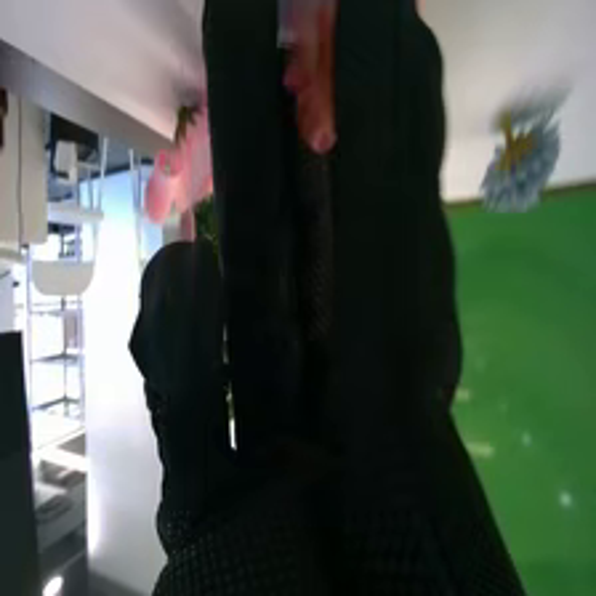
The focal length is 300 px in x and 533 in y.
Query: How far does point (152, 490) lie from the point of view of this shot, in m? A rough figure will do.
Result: 2.79m.
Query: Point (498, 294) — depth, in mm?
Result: 1011mm.
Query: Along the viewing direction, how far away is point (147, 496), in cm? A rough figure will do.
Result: 280cm.
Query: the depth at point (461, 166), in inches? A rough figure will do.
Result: 8in.
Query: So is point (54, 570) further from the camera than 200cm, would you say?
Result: Yes.
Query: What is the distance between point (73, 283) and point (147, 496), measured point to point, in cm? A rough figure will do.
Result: 125cm.
